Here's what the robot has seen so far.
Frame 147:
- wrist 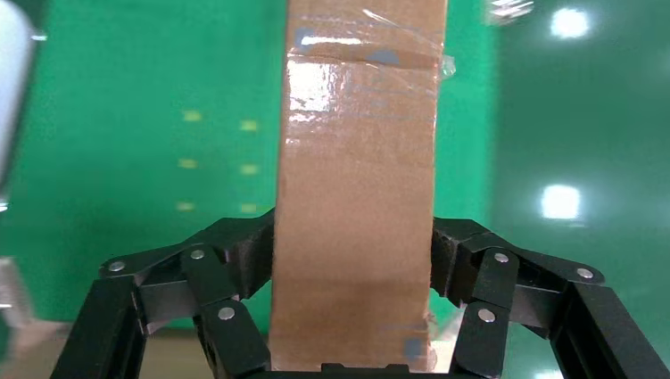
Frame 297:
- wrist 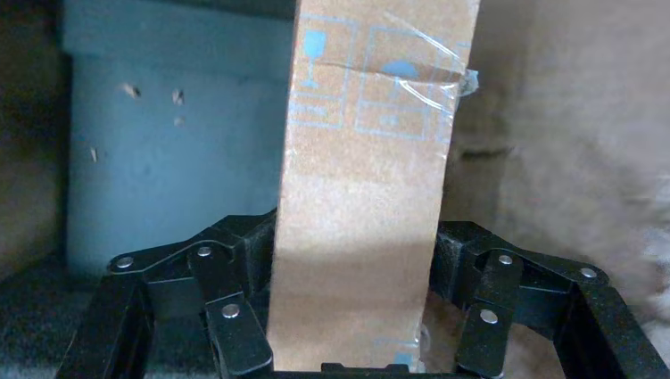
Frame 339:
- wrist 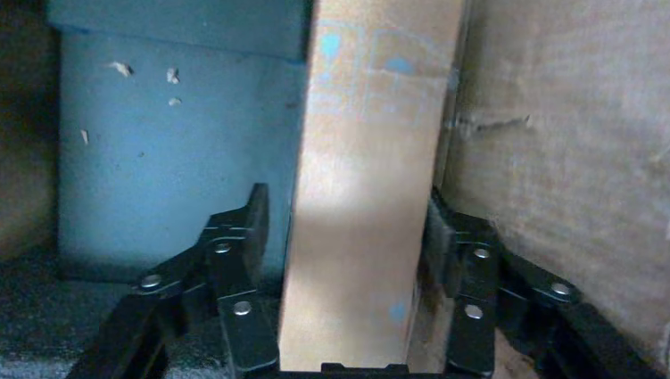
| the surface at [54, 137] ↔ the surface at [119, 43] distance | 8.9 centimeters |
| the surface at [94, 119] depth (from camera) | 28.5 centimeters |
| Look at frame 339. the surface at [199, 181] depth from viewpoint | 30.3 centimeters |
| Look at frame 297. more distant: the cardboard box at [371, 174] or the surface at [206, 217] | the surface at [206, 217] |
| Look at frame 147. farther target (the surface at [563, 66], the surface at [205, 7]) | the surface at [563, 66] |
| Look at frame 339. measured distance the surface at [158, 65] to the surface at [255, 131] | 8.5 centimeters |
